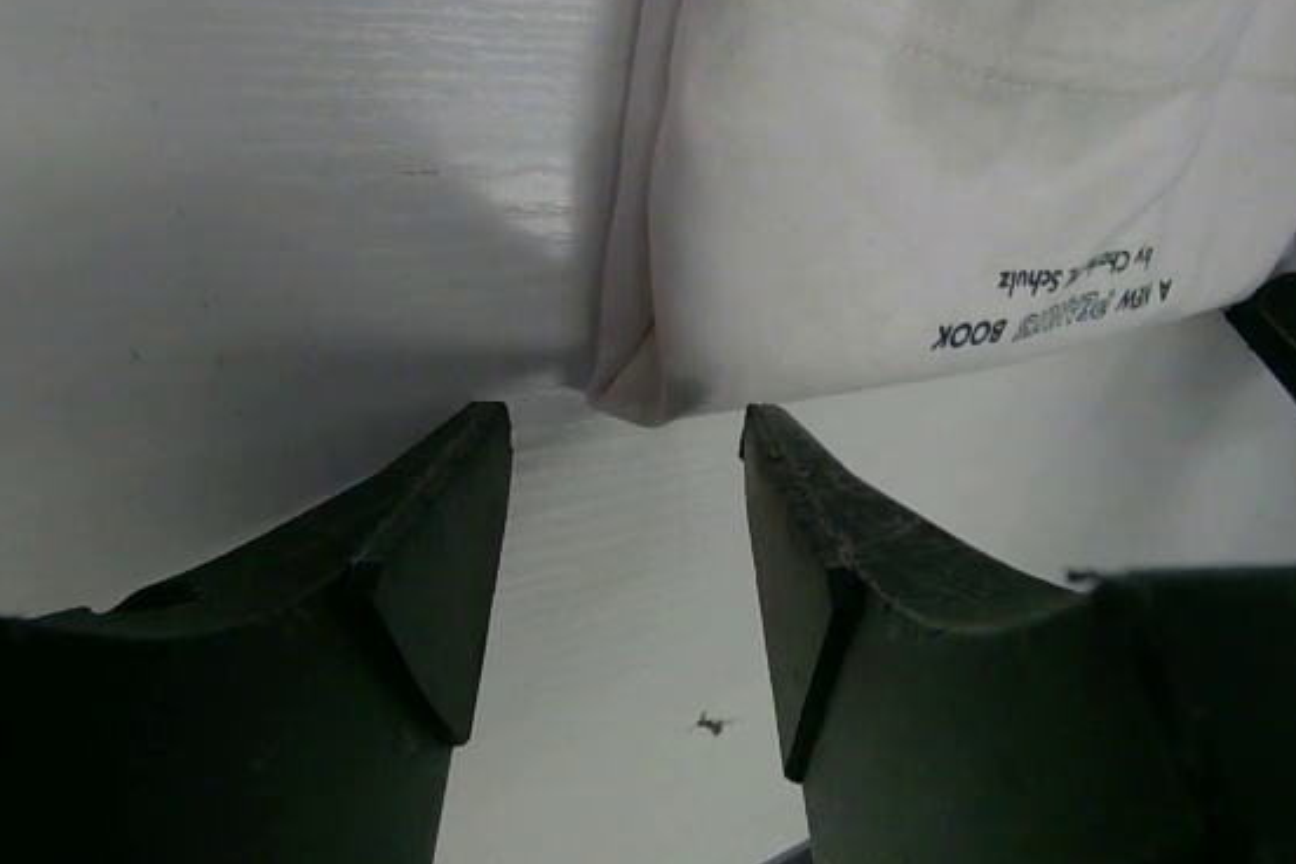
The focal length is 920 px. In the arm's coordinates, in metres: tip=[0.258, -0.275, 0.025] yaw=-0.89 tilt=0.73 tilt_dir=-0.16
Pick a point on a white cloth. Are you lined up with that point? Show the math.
White cloth: pixel (975, 130)
Spot straight below the gripper: (582, 385)
Error right in the picture: about 0.077 m
Error up in the picture: about 0.037 m
Picture right, in the arm's axes = (cos(yaw), sin(yaw)) = (cos(-0.89), sin(-0.89)) = (0.629, -0.777)
Picture up, in the arm's axes = (-sin(yaw), cos(yaw)) = (0.777, 0.629)
Move = error right * picture right + error up * picture up = 0.077 * (0.629, -0.777) + 0.037 * (0.777, 0.629) = (0.077, -0.037) m
Goal = tip + move = (0.258, -0.275) + (0.077, -0.037) = (0.335, -0.312) m
Distance to move = sqrt(0.077^2 + (-0.037)^2) = 0.085 m
Lined up (within 0.02 m)? 0.085 >= 0.02, so no
